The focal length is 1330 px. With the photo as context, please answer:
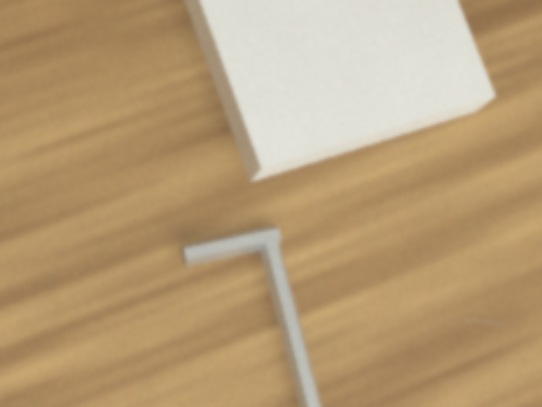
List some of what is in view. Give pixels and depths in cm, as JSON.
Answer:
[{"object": "hex key", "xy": [288, 330], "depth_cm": 23.7}, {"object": "tile", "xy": [328, 22], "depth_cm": 24.5}]

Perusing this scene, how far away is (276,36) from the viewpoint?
0.796 feet

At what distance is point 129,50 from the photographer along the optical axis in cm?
24.6

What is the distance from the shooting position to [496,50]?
10.34 inches

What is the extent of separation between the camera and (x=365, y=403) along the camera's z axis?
0.789 feet
